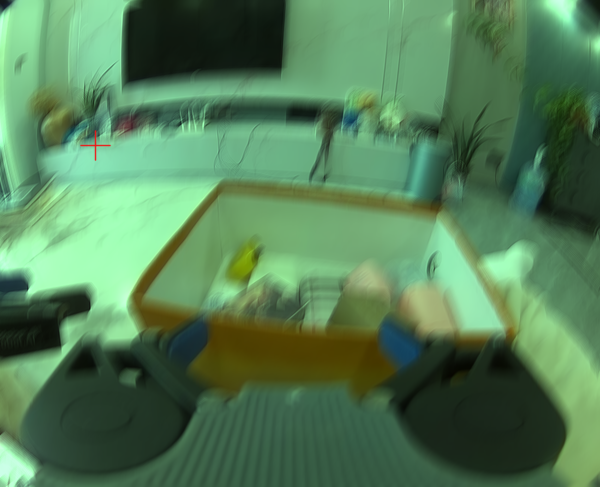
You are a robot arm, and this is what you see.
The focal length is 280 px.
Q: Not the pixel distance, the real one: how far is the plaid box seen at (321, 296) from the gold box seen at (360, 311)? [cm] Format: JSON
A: {"result_cm": 8.7}
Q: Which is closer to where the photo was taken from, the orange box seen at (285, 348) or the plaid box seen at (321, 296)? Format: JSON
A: {"result": "orange box"}
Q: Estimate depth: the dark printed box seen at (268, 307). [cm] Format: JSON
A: {"result_cm": 25.8}
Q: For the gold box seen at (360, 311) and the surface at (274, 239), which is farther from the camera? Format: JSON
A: {"result": "surface at (274, 239)"}
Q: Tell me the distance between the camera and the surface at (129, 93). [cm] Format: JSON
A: {"result_cm": 162.9}
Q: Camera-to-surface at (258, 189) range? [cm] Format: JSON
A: {"result_cm": 33.9}
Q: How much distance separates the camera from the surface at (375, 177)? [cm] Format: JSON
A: {"result_cm": 175.6}
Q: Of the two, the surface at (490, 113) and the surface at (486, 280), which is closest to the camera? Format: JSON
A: {"result": "surface at (486, 280)"}
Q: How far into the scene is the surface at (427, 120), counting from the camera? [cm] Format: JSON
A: {"result_cm": 172.5}
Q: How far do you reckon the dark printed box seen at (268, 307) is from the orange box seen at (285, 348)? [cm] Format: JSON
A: {"result_cm": 9.1}
